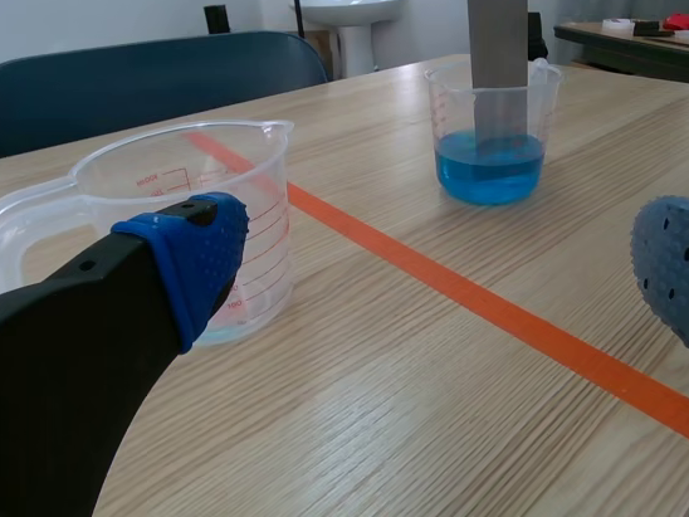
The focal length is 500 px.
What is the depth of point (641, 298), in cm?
25.5
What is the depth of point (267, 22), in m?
2.292
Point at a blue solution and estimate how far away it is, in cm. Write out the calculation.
Position in the image: (498, 174)
Opposite edges: (437, 165), (540, 172)
Size in pixels = √((540 − 437)² + (172 − 165)²) = 103 px
True size ≈ 7.2 cm
Distance from the camera = focal length × true size / size in pixels = 500 × 7.2 / 103 = 35.0 cm
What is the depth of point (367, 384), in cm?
21.2
